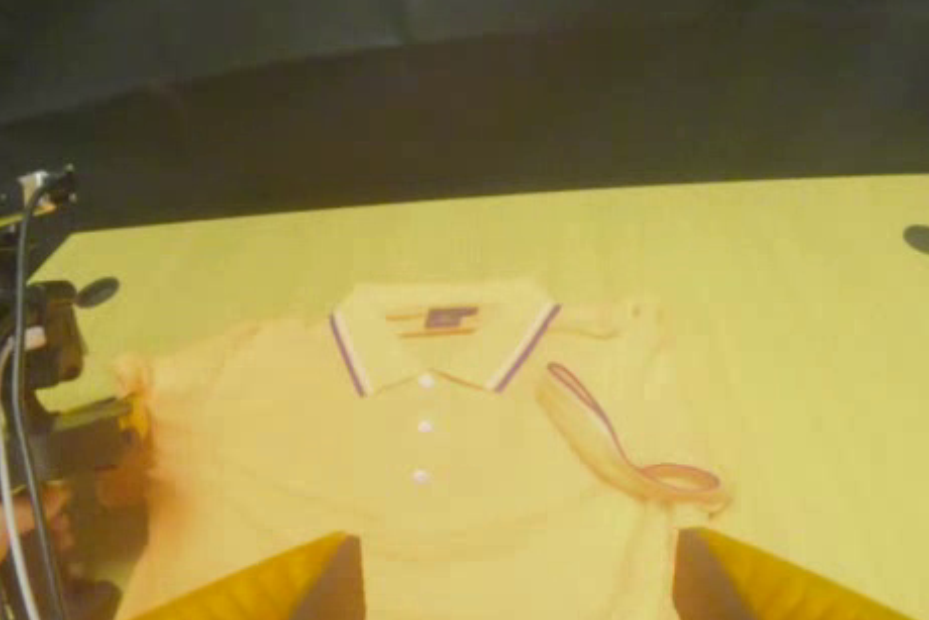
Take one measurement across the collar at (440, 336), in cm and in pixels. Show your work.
Physical size ≈ 15.5 cm
Endpoints: (336, 341), (542, 333)
Apparent size = √((542 - 336)² + (341 - 333)²) = 206 px
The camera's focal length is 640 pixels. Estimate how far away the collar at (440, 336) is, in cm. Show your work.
Distance from the camera = focal length × physical size / apparent size = 640 × 15.5 / 206 = 48.2 cm
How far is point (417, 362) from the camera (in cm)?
44.7
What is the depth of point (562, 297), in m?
0.514
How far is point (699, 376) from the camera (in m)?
0.424
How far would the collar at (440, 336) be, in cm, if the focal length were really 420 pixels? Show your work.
Distance from the camera = focal length × physical size / apparent size = 420 × 15.5 / 206 = 31.6 cm
